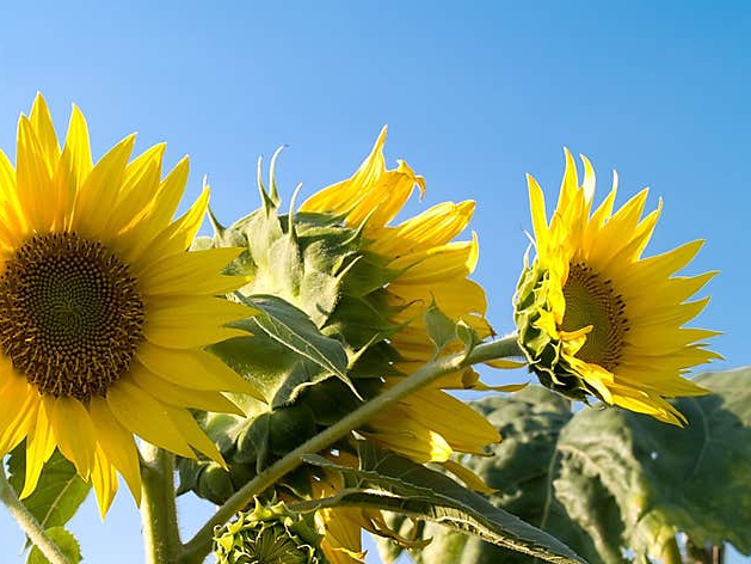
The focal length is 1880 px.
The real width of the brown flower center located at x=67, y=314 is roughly 0.07 m.
